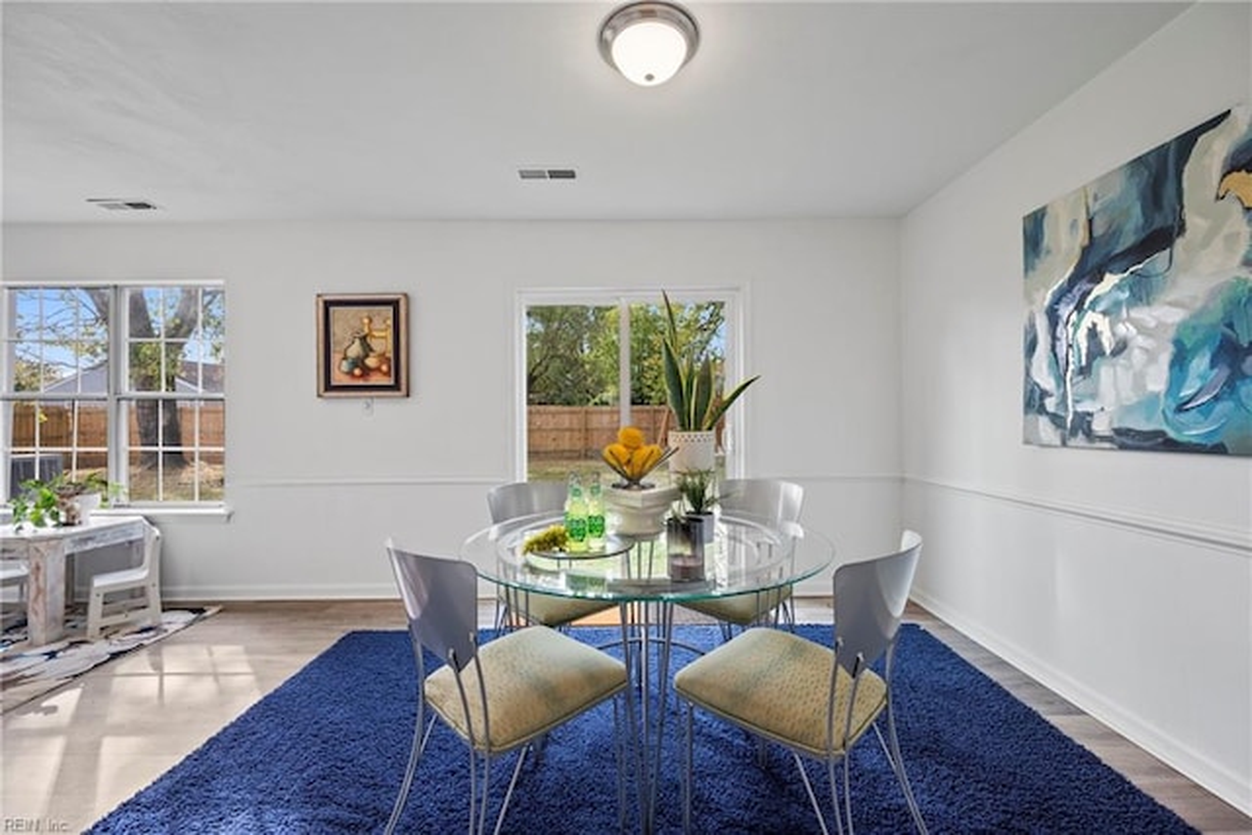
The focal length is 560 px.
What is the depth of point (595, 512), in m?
1.84
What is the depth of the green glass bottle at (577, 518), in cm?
179.9
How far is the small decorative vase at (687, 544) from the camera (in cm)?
167.2
